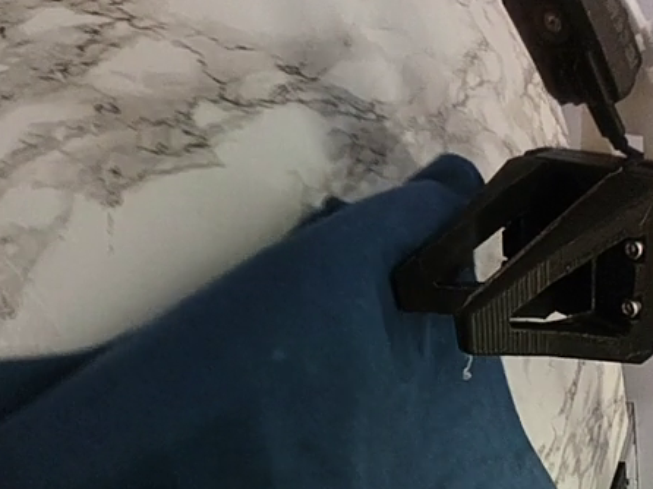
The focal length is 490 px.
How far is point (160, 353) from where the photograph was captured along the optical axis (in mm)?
123

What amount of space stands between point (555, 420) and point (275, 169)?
0.322 meters

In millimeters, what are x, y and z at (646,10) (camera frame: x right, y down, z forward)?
(380, -286, 463)

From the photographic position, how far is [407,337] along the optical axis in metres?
0.188

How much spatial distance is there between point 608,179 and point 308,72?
0.134 m

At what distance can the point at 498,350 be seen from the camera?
0.133 meters

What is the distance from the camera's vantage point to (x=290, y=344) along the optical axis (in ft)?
0.490

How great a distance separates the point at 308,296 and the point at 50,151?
91 mm

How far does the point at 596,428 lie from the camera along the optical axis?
1.477 feet

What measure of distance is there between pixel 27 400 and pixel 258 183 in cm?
11.0

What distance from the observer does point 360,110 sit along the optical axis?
0.772 ft

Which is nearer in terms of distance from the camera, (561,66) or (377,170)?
(561,66)

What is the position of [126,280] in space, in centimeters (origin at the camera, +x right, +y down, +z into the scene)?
(-5.9, 1.0, 13.9)

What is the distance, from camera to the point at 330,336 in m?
0.159

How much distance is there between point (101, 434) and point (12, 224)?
0.201 feet

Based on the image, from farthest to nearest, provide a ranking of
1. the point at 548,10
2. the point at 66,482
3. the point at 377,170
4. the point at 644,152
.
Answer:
the point at 377,170 → the point at 644,152 → the point at 548,10 → the point at 66,482

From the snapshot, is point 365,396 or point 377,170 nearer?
point 365,396

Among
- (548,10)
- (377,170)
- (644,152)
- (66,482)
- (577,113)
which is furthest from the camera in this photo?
(577,113)

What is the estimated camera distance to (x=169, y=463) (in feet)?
0.389

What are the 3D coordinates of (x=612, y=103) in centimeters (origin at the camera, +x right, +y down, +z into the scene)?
(10.1, -5.2, 15.1)

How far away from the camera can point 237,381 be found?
0.134 meters

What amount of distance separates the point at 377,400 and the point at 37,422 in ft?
0.372

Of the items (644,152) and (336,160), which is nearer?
(644,152)
